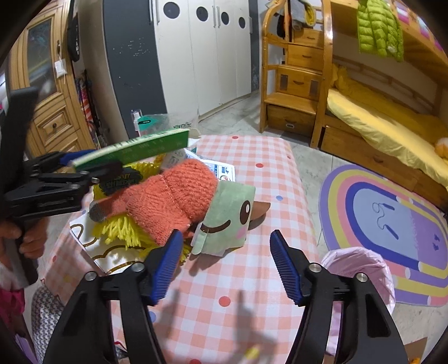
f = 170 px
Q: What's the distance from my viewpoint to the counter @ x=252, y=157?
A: around 0.351 metres
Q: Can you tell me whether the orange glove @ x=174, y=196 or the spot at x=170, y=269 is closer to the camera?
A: the spot at x=170, y=269
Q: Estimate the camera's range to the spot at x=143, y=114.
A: around 1.026 metres
